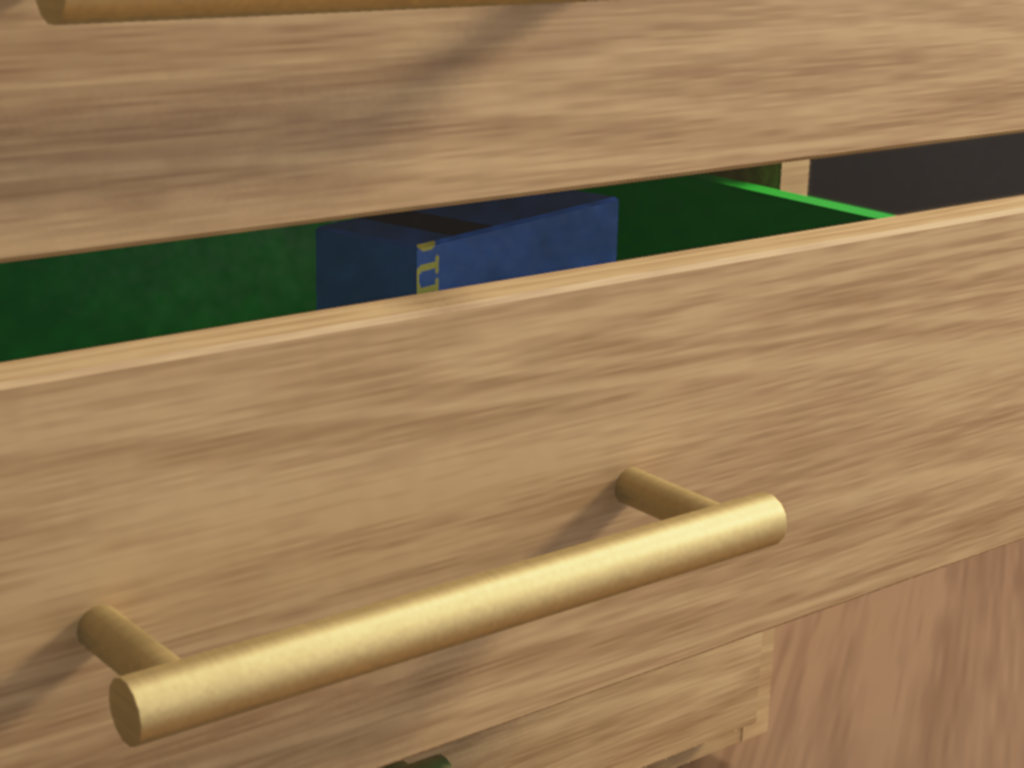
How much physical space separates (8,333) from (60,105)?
225mm

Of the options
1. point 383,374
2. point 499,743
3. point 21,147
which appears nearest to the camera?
point 21,147

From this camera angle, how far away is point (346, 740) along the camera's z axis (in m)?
0.33

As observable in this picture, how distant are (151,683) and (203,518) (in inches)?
1.70

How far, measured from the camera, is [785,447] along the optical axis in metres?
0.39

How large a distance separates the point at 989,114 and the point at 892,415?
0.08 meters

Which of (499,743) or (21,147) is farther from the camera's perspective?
(499,743)

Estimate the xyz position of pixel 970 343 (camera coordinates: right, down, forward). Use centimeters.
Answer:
(11.2, -1.0, 42.7)

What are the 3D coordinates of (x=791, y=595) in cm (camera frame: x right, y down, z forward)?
(6.5, 4.9, 40.8)

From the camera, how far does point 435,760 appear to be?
17.93 inches

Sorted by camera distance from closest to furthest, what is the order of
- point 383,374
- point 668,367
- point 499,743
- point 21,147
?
1. point 21,147
2. point 383,374
3. point 668,367
4. point 499,743

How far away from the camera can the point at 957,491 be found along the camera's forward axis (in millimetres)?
439

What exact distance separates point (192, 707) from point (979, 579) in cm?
53.9

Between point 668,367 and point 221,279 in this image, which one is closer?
point 668,367

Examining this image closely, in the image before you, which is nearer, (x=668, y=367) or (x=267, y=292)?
(x=668, y=367)

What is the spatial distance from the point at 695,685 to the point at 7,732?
1.022 feet

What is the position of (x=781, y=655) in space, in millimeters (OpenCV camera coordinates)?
(103, 104, 668)

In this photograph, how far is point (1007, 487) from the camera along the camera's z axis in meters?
0.45

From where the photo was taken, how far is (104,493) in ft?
0.94

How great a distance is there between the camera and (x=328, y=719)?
1.080 feet

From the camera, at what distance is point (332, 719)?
1.082 feet

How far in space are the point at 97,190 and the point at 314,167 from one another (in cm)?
4.2

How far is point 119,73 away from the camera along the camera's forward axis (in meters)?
0.28
